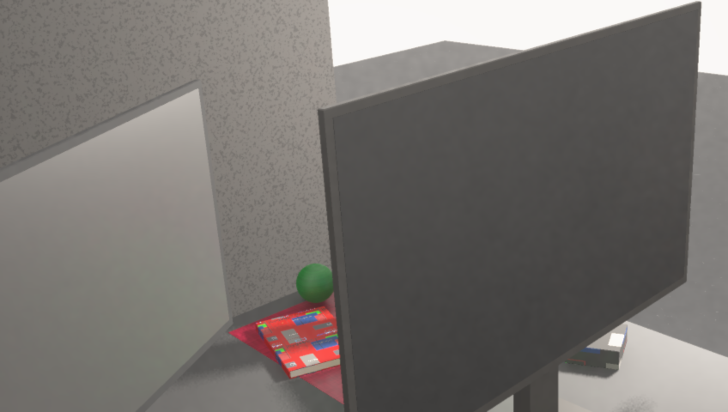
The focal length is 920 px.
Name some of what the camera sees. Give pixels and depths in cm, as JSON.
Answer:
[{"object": "book", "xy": [302, 341], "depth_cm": 141.7}, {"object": "ball", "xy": [315, 282], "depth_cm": 153.1}]

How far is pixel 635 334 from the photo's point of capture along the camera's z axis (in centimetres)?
139.2

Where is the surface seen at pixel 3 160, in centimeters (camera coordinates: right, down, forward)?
(-56.9, -7.1, 145.4)

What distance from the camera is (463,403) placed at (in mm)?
967

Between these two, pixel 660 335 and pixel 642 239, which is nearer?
pixel 642 239

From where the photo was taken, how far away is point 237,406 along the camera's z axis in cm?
128.0

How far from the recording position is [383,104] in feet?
2.612

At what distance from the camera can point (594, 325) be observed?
1118mm

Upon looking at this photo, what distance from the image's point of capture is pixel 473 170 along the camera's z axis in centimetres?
89.9

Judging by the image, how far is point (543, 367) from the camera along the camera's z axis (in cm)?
106.1

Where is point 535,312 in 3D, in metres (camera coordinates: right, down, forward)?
(0.190, 0.119, 1.024)

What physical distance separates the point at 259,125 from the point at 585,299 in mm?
852

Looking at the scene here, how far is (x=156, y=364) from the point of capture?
3.481 feet

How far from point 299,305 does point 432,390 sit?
664 millimetres

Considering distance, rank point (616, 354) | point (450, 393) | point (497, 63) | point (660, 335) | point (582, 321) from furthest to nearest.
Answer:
1. point (660, 335)
2. point (616, 354)
3. point (582, 321)
4. point (450, 393)
5. point (497, 63)

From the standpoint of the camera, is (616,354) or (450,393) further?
(616,354)

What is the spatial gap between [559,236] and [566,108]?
0.472 ft

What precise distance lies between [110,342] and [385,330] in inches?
12.25
